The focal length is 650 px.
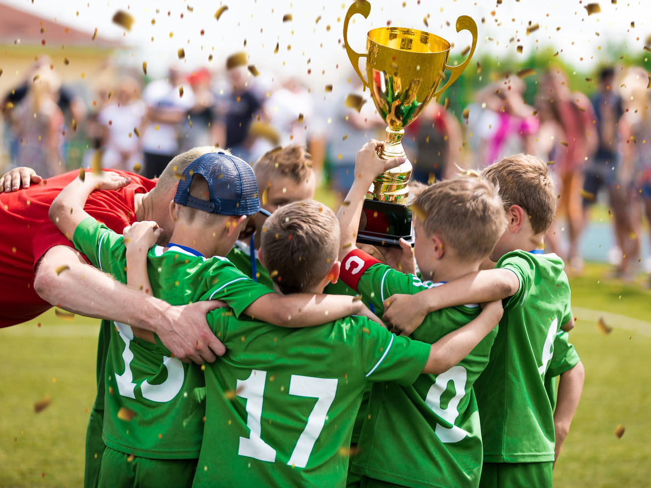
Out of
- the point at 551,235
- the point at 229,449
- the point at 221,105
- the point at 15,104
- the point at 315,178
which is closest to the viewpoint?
the point at 229,449

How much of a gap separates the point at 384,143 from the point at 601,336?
17.9 feet

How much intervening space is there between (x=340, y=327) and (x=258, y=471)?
1.69 ft

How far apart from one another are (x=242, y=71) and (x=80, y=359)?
5703 mm

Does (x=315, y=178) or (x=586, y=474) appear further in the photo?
(x=586, y=474)

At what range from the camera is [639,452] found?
448cm

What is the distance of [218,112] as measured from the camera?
37.9 ft

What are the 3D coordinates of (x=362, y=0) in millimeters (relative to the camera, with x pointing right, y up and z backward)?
(150, 985, -2644)

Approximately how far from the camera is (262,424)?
205 cm

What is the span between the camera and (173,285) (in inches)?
87.1

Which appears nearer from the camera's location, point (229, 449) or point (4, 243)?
point (229, 449)

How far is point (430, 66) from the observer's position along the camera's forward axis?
258 centimetres

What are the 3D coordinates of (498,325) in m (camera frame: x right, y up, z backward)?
(0.63, -0.30, -2.35)

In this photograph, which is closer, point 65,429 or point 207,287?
point 207,287

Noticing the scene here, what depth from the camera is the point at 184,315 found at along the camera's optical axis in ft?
6.91

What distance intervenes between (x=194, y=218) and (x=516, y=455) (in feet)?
4.65

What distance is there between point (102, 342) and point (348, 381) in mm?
1380

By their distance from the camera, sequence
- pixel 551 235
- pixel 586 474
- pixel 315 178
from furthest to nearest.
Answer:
pixel 551 235 → pixel 586 474 → pixel 315 178

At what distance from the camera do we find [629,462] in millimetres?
4338

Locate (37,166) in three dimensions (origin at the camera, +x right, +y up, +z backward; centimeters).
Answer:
(-697, 188, -1600)

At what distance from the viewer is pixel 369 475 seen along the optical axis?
7.17ft

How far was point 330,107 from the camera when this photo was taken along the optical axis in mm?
10040

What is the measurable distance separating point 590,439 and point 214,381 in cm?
358
